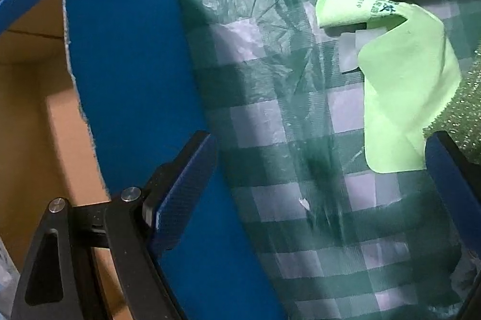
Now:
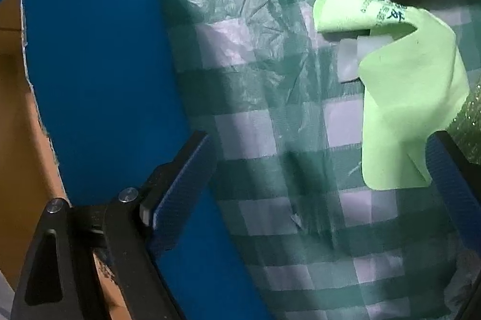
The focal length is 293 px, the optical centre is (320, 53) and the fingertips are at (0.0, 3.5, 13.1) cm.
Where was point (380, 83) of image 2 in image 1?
[377, 71]
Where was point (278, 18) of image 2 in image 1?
[285, 17]
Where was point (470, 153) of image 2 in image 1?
[466, 136]
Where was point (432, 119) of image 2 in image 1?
[427, 103]
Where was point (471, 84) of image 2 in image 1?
[463, 71]
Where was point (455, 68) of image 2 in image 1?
[446, 55]
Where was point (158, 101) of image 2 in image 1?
[178, 94]
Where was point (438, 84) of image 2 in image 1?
[431, 70]
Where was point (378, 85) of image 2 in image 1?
[375, 73]
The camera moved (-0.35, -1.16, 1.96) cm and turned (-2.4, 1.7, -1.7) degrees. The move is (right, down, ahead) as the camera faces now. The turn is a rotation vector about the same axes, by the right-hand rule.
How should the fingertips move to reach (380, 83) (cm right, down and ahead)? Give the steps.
Match in image 1: (377, 71)
Lens distortion: small
Without the rotation = (377, 71) rotated by (2.4, -1.7, 1.7) degrees = (368, 60)
Shift in y = 60 - 83 = -23 px
Pixels from centre = 60 - 53 = 7 px
Depth = (focal length * move down - pixels from centre * move ahead) / shift = (293 * (-1.16) - 7 * 1.96) / (-23) = (-339.88 - 13.72) / (-23) = -353.6 / (-23) = 15.4 cm
Right of the camera = (x - centre x) * depth / focal length = (380 - 320) * 15.4 / 293 = 3.2 cm
Down from the camera = (y - centre y) * depth / focal length = (83 - 53) * 15.4 / 293 = 1.6 cm
From the fingertips = (right, down, depth) - fingertips = (3.2, 1.6, 15.4) - (0.0, 3.5, 13.1) = (3.2, -1.9, 2.3) cm
Between the fingers? no
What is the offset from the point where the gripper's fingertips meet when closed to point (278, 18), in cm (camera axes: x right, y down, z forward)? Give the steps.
Match in image 1: (285, 17)
Lens distortion: small
Without the rotation = (285, 17) rotated by (2.4, -1.7, 1.7) degrees = (277, 3)
Shift in y = 3 - 18 = -15 px
Pixels from centre = 3 - 53 = -50 px
Depth = (focal length * move down - pixels from centre * move ahead) / shift = (293 * (-1.16) - (-50) * 1.96) / (-15) = (-339.88 - (-98)) / (-15) = -241.88 / (-15) = 16.1 cm
Right of the camera = (x - centre x) * depth / focal length = (278 - 320) * 16.1 / 293 = -2.3 cm
Down from the camera = (y - centre y) * depth / focal length = (18 - 53) * 16.1 / 293 = -1.9 cm
From the fingertips = (right, down, depth) - fingertips = (-2.3, -1.9, 16.1) - (0.0, 3.5, 13.1) = (-2.3, -5.4, 3.0) cm
Between the fingers? no
